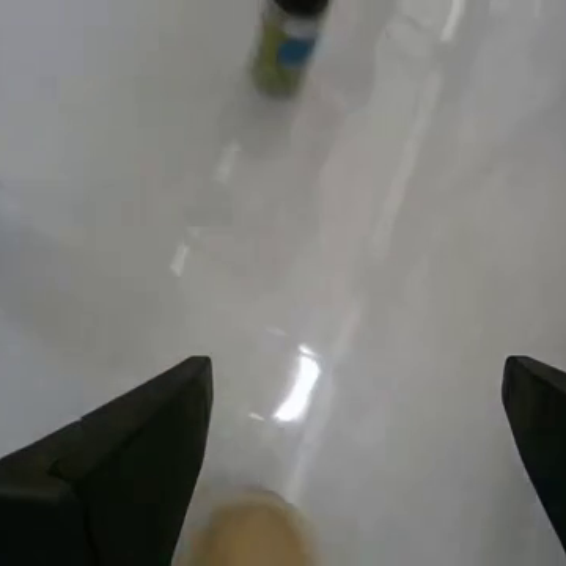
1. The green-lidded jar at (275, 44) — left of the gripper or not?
Yes.
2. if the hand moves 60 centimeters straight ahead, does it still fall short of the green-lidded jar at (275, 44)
No.
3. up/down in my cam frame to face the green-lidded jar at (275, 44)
It has to go up to point at the green-lidded jar at (275, 44).
